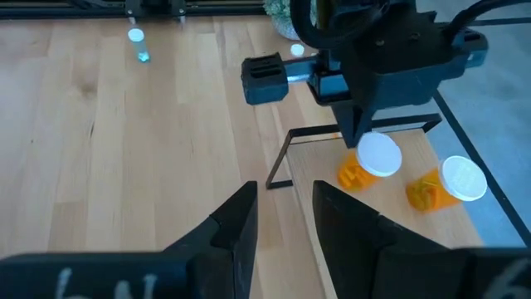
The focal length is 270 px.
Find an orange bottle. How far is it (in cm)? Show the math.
Pixel: (371, 163)
Opposite edges: (354, 150), (381, 177)
Apparent size = √((381 − 354)² + (177 − 150)²) = 38 px
Actual size ≈ 3.6 cm
Depth = focal length × actual size / apparent size = 270 × 3.6 / 38 = 25.6 cm
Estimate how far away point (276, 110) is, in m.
0.524
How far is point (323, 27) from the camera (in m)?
0.188
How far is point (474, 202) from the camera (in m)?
1.411
